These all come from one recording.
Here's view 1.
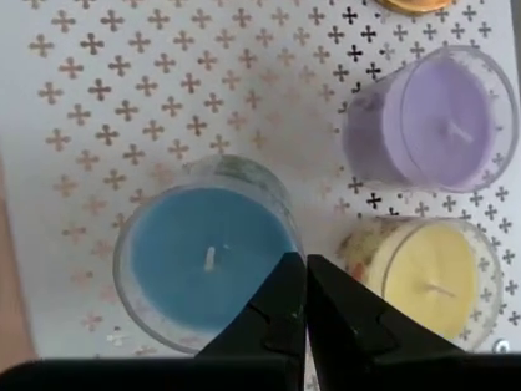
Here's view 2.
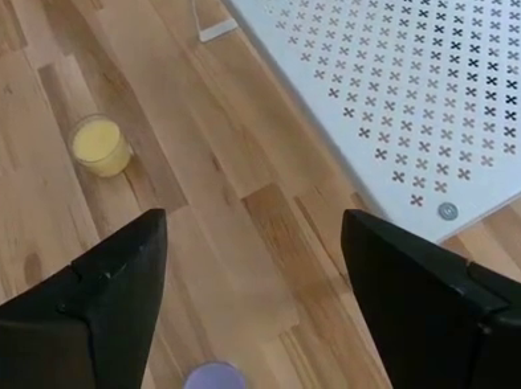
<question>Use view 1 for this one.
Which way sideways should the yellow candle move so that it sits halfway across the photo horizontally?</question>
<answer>left</answer>
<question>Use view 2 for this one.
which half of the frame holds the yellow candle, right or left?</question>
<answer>left</answer>
